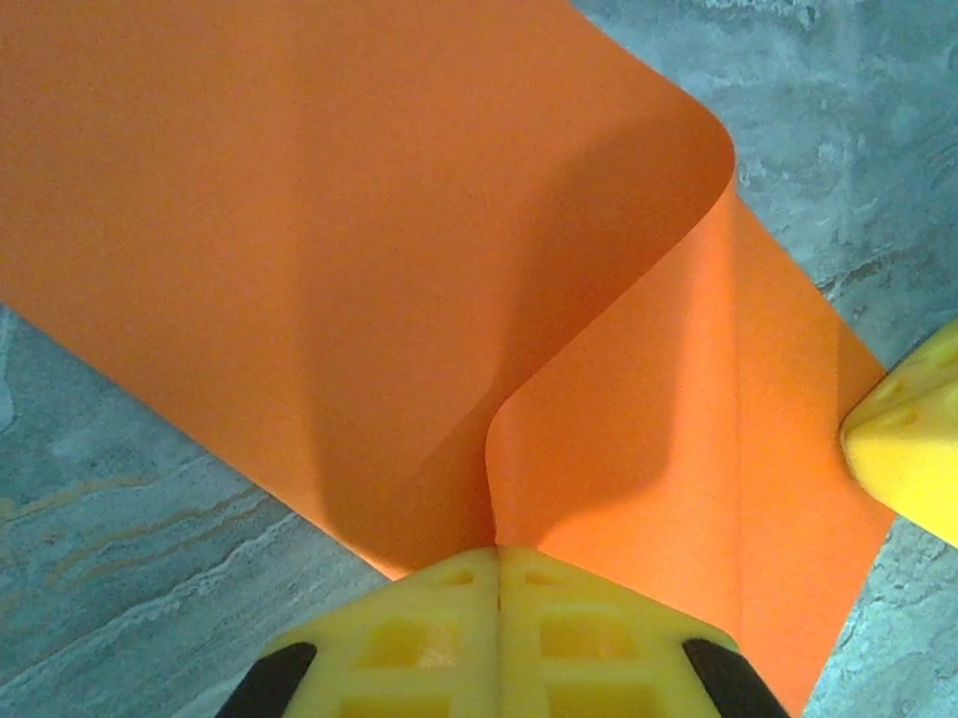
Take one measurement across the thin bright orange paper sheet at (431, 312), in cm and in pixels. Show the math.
True span ≈ 9.9 cm
Edges: (295, 507), (617, 48)
Span in the image = sqrt((617 - 295)^2 + (507 - 48)^2) = 561 px
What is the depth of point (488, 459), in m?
0.098
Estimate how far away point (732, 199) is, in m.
0.117
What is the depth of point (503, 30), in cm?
10.2
